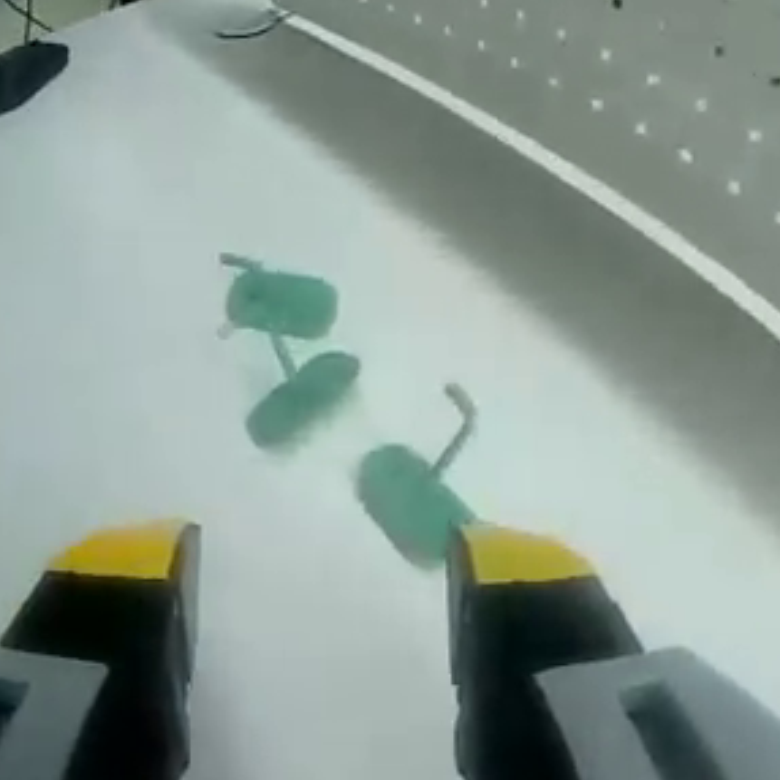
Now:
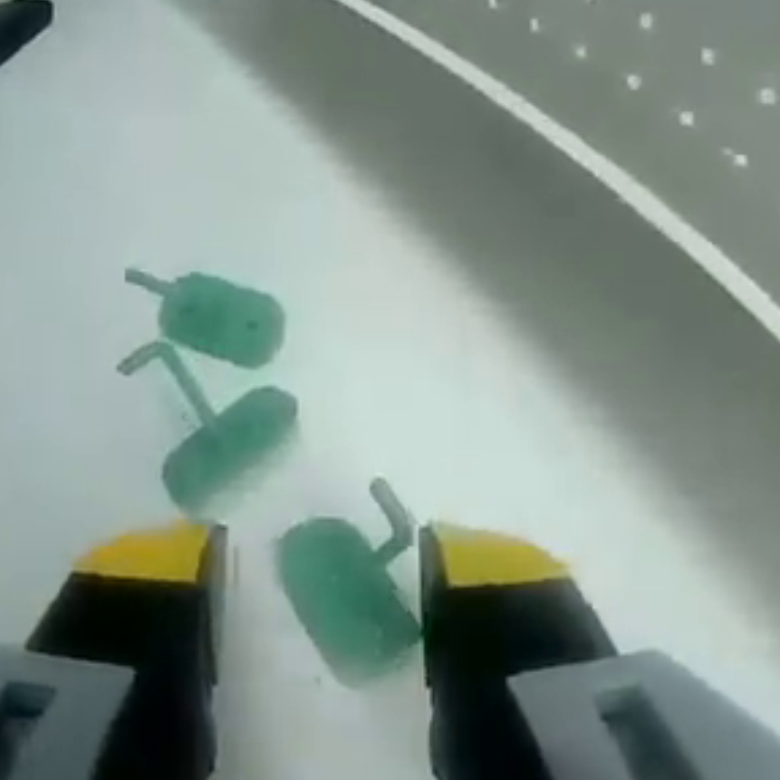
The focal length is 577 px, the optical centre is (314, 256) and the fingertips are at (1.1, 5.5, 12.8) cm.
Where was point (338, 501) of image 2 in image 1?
[401, 433]
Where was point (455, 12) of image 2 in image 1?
[448, 54]
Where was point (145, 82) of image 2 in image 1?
[172, 119]
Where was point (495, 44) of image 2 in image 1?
[486, 81]
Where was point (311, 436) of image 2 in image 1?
[371, 389]
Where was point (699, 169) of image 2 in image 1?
[694, 195]
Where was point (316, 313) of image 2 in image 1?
[363, 297]
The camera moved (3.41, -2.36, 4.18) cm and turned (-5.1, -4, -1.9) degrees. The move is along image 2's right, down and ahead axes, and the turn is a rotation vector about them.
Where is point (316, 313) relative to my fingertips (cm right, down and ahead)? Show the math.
In image 1: (363, 297)
Lens distortion: small
Corrected for the turn = (363, 297) rotated by (5.1, 4, 1.9) degrees = (403, 248)
Parallax in x = 403 - 316 = 87 px
Pixels from centre = 403 - 314 = 89 px
Depth = (focal length * move right - pixels from centre * move ahead) / parallax = (577 * 3.41 - 89 * 4.18) / 87 = (1967.57 - 372.02) / 87 = 1595.55 / 87 = 18.3 cm
Right of the camera = (x - centre x) * depth / focal length = (316 - 314) * 18.3 / 577 = 0.1 cm
Down from the camera = (y - centre y) * depth / focal length = (313 - 256) * 18.3 / 577 = 1.8 cm
Offset = (right, down, depth) - fingertips = (0.1, 1.8, 18.3) - (1.1, 5.5, 12.8) = (-1.0, -3.7, 5.5) cm
Between the fingers? no
